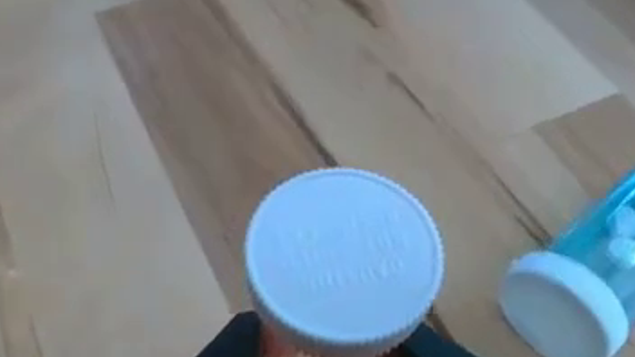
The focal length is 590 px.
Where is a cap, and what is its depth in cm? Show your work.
Position in the image: (341, 242)
Opposite edges: (246, 264), (442, 264)
Span in pixels = 442 − 246 = 196 px
True span ≈ 2.5 cm
Distance = focal length × true span / span in pixels = 590 × 2.5 / 196 = 7.5 cm
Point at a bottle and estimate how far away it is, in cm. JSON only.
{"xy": [578, 287], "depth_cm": 11.5}
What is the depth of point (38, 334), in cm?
13.8
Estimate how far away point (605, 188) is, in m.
0.157
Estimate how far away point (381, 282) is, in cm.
7.3
